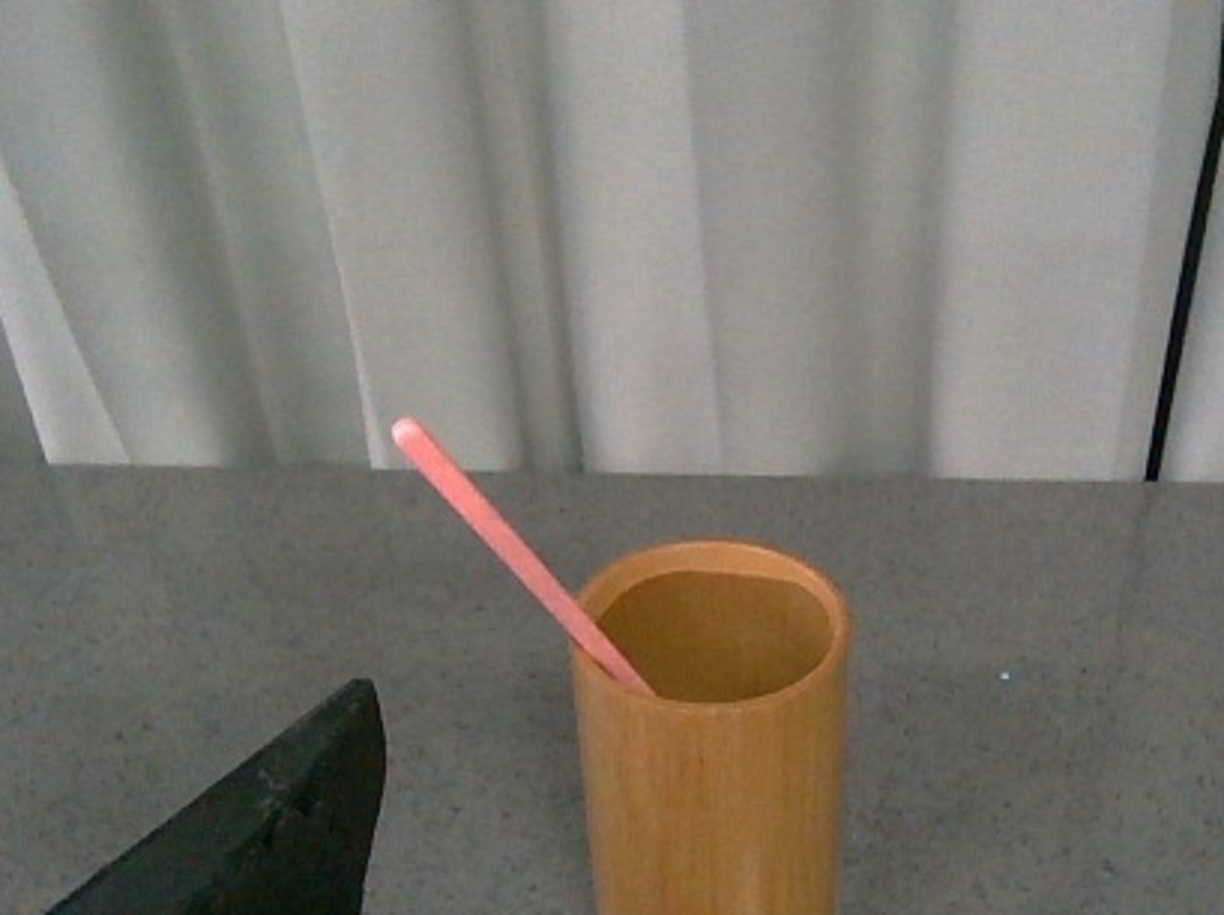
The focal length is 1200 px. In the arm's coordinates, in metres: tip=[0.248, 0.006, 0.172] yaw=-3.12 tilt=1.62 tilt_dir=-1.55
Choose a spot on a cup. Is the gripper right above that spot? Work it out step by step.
Cup: pixel (713, 778)
Where the gripper would land: below the image
Error right in the image ~ -0.023 m
Error up in the image ~ 0.165 m
Image right, in the arm's axes = (cos(yaw), sin(yaw)) = (cos(-3.12), sin(-3.12)) = (-1.000, -0.022)
Image up, in the arm's axes = (-sin(yaw), cos(yaw)) = (0.022, -1.000)
Move = error right * image right + error up * image up = -0.023 * (-1.000, -0.022) + 0.165 * (0.022, -1.000) = (0.027, -0.164) m
Target = tip + move = (0.248, 0.006) + (0.027, -0.164) = (0.275, -0.158) m
Length of the move = sqrt(0.027**2 + (-0.164)**2) = 0.166 m
Lined up (within 0.02 m)? 0.166 >= 0.02, so no
